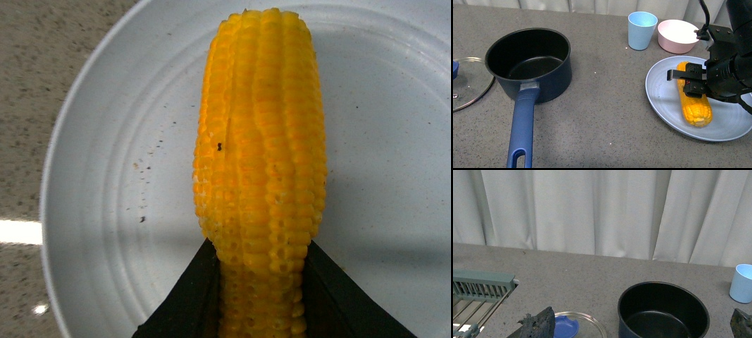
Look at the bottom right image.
the blue knob at (565, 327) left/right of gripper	left
EE vertical move in image to aim at the blue knob at (565, 327)	down
end effector to the blue knob at (565, 327) axial (inches)	8.2
